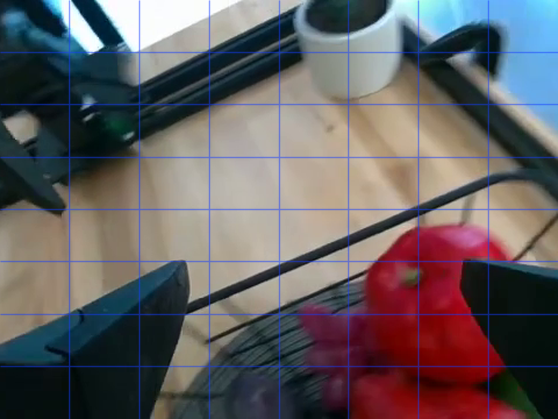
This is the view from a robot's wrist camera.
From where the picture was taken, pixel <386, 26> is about 13.4 inches away.
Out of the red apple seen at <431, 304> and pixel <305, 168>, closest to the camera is the red apple seen at <431, 304>.
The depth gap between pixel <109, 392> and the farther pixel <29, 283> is 12.5 inches.
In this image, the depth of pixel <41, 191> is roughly 7.4 inches.
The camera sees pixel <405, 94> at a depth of 14.9 inches.
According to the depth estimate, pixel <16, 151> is 7.2 inches from the camera.
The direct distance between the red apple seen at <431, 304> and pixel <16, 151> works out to 7.8 inches.
